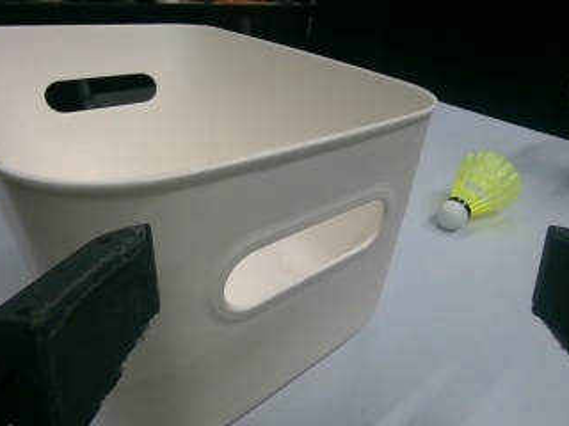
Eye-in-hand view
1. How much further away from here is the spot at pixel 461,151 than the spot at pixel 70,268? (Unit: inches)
17.7 in
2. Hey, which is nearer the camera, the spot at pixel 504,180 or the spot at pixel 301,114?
the spot at pixel 301,114
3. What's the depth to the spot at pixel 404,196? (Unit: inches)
7.3 in
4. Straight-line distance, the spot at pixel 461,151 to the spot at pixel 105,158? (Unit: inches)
17.2 in
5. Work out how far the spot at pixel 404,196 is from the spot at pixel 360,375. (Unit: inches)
4.4 in
